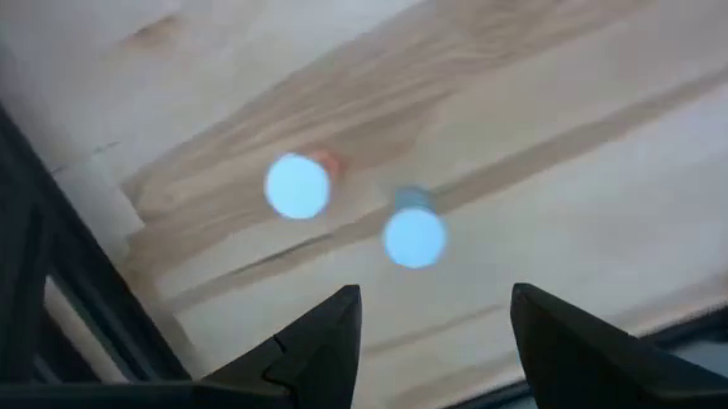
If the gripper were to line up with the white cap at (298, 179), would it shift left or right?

left

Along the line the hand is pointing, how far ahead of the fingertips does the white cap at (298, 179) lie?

6.8 centimetres

